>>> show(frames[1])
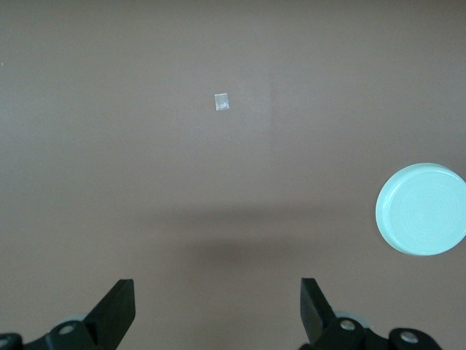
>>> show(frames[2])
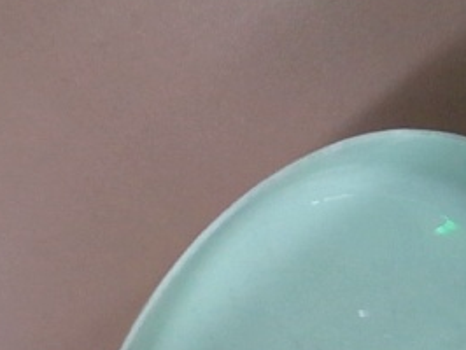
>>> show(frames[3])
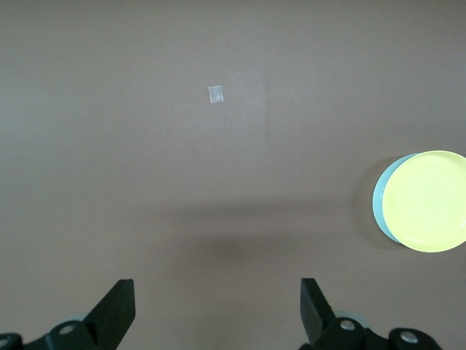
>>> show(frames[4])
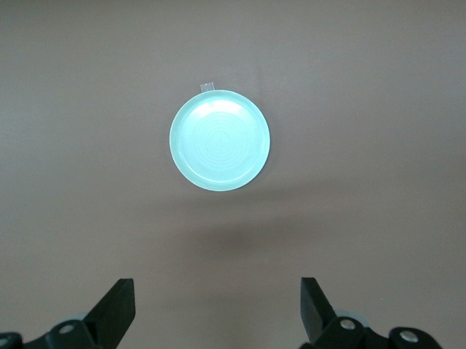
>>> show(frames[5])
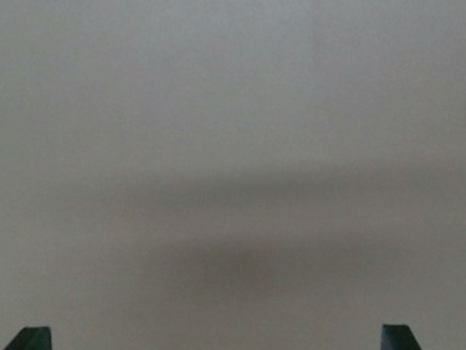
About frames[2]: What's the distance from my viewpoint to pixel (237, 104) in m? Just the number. 0.318
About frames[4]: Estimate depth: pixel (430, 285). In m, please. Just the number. 0.570
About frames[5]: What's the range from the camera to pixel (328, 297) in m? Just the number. 0.577
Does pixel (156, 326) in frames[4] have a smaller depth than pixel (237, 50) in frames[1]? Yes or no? no
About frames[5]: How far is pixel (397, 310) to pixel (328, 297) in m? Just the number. 0.072
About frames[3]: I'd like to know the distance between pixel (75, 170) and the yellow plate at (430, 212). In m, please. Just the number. 0.686
